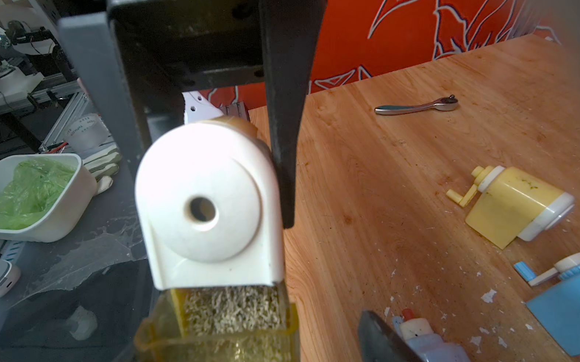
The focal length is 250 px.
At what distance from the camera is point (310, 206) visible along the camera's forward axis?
0.41 meters

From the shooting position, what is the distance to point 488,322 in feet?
0.97

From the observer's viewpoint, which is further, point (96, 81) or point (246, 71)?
point (246, 71)

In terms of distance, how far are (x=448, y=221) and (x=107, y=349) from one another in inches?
19.41

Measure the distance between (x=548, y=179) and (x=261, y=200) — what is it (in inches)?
20.30

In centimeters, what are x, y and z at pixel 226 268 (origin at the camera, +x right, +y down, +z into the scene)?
(-2.0, 2.5, 7.5)

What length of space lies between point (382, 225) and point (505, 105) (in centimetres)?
36.7

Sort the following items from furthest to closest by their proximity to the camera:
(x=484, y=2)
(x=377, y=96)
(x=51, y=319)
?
(x=484, y=2), (x=377, y=96), (x=51, y=319)

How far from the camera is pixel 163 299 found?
0.08 metres

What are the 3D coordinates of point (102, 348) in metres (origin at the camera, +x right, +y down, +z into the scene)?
(-0.247, 0.207, 0.296)

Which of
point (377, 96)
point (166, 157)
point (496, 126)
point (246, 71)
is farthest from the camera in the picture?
point (377, 96)

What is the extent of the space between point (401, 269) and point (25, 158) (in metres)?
0.71

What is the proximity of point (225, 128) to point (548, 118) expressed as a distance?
64.2 cm

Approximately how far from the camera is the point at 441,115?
52.6 cm

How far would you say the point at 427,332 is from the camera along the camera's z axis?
22.8cm

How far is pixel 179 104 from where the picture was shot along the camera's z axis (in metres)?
0.12

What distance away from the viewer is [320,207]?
0.41 m

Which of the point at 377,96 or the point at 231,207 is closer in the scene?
the point at 231,207

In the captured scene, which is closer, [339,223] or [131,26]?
[131,26]

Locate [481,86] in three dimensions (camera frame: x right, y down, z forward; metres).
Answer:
(0.398, -0.186, 0.572)

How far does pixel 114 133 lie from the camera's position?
0.08 metres

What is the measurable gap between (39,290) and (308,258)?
43.5 cm

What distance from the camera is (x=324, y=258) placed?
354mm
